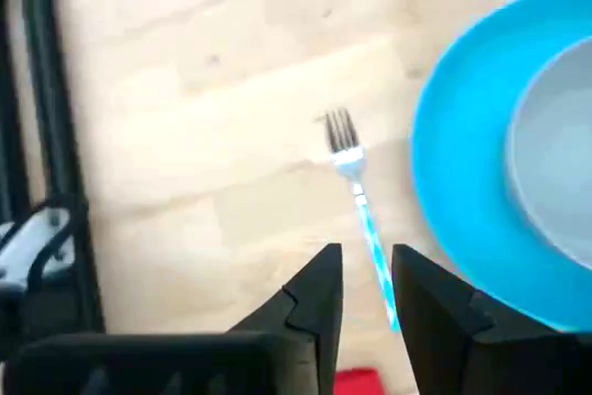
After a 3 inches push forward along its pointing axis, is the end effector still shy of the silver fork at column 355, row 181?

Yes.

